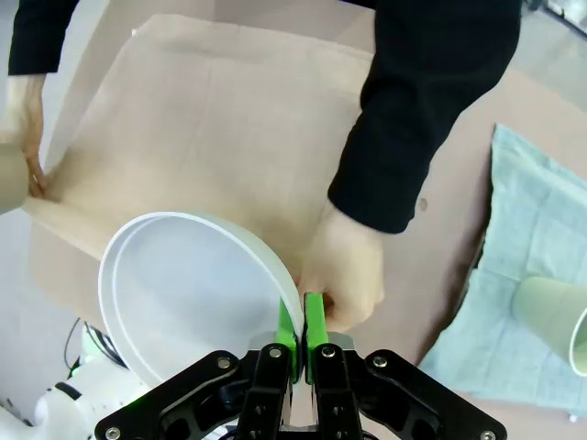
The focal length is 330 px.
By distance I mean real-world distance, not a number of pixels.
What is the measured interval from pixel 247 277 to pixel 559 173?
1.489ft

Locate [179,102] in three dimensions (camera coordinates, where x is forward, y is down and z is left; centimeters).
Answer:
(42.5, -17.5, 16.6)

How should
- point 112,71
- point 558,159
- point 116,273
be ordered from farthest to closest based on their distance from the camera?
1. point 112,71
2. point 558,159
3. point 116,273

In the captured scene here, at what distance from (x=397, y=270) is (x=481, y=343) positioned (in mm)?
157

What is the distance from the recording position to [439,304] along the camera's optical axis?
397 mm

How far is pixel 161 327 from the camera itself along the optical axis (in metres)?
0.168

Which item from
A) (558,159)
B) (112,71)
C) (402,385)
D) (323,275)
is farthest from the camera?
(112,71)

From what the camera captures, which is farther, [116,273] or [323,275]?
[323,275]

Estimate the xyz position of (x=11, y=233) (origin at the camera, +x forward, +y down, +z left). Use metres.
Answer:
(1.448, 0.034, 1.692)

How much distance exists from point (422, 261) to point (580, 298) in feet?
0.665

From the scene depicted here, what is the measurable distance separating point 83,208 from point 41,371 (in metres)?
1.886

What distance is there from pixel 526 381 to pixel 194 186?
544mm

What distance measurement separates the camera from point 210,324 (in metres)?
0.173

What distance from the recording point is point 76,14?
133.3 centimetres

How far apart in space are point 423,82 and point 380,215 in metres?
0.099

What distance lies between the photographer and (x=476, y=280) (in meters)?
0.366

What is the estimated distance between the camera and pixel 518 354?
1.222ft

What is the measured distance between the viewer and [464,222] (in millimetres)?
389

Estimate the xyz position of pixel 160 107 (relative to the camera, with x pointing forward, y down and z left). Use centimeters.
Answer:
(42.8, -17.1, 19.7)

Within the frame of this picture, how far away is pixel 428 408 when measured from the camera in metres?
0.081

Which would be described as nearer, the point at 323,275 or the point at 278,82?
the point at 323,275

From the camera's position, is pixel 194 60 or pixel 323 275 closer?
pixel 323 275

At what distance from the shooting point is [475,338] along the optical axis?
1.238 feet
